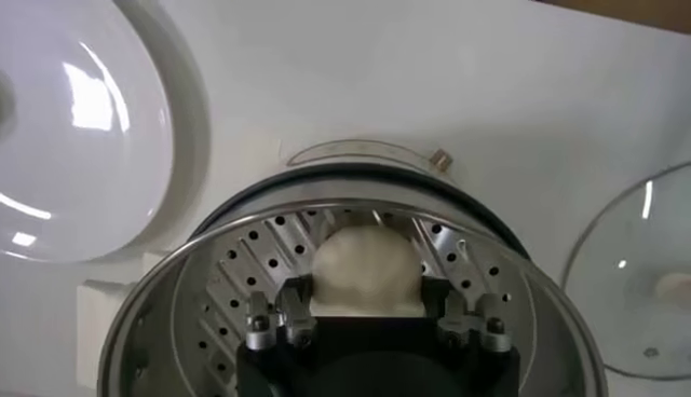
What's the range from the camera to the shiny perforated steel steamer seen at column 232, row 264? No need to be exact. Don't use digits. Ten inches.
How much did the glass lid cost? Can't tell from the photo.
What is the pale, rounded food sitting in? It is inside the metal steamer with the holes in its base.
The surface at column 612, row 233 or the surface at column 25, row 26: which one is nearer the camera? The surface at column 25, row 26.
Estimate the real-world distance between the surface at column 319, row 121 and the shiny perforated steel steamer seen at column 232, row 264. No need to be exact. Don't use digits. Seven inches.
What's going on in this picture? Seen from above, a black gripper reaches into a perforated metal steamer holding a pale, rounded bun, with a white plate and a glass lid on the white surface nearby.
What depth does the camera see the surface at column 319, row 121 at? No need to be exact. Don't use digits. Fourteen inches.
